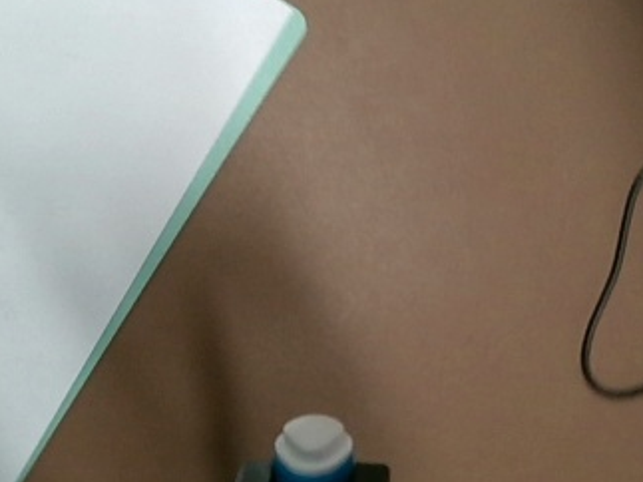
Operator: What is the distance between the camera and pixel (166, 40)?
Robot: About 0.372 m.
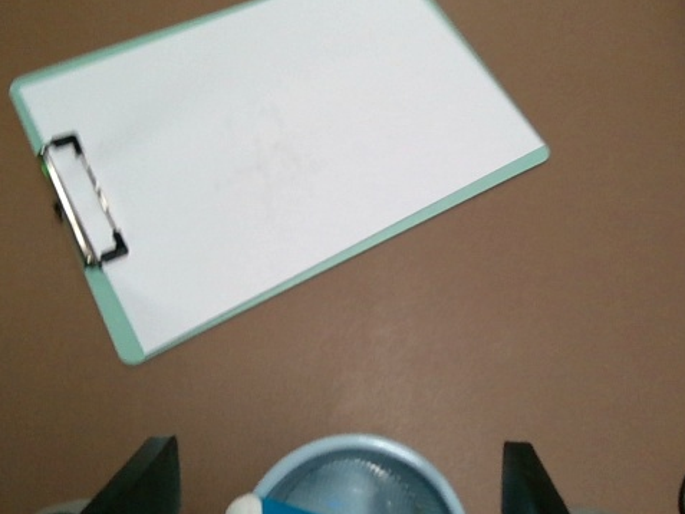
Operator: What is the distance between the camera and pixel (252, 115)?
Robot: About 0.387 m.
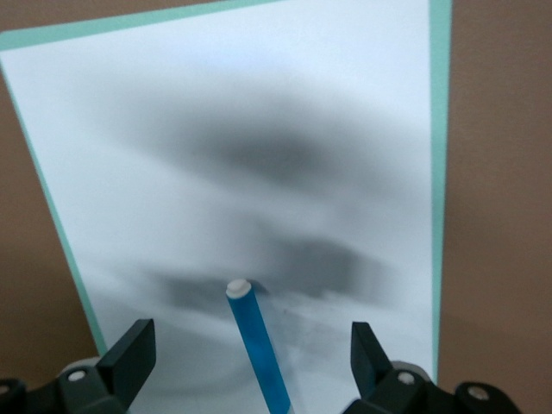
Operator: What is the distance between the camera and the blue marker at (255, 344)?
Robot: About 0.198 m.
